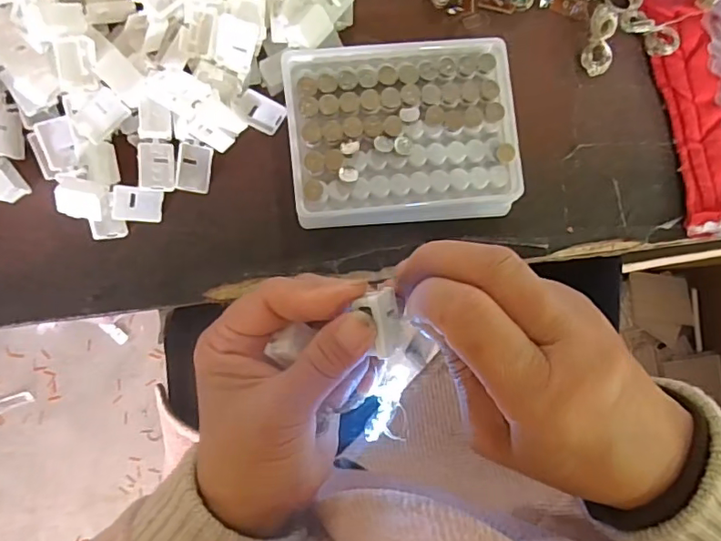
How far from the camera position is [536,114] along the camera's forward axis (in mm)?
348

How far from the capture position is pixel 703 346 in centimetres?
100.4

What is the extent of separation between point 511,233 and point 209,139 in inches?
7.52

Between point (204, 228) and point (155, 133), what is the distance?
0.06m

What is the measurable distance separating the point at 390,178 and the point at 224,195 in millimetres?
102

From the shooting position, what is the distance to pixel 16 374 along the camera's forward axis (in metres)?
0.99

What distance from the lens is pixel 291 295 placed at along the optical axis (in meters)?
0.23

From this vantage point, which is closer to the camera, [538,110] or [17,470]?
[538,110]

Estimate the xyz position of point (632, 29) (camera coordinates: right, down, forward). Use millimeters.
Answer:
(176, -156, 347)

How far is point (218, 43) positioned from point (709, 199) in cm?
31.7

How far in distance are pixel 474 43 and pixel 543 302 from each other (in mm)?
191

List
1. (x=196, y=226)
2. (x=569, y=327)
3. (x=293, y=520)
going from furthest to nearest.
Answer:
(x=196, y=226)
(x=293, y=520)
(x=569, y=327)

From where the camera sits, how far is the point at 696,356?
101.2 cm

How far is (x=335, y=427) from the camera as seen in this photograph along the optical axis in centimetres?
26.3

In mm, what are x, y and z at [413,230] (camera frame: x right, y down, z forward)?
(33, -24, 332)

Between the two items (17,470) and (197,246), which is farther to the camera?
(17,470)

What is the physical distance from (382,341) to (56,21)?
22.8cm

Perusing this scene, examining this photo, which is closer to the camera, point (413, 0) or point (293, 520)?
point (293, 520)

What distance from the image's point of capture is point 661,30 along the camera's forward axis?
1.143 feet

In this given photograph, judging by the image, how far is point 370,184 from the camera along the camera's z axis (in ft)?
0.99

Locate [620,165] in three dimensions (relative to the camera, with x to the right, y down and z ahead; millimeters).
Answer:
(169, -68, 349)

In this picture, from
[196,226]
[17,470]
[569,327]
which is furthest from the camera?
[17,470]

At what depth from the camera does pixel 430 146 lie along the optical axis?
30.9 cm
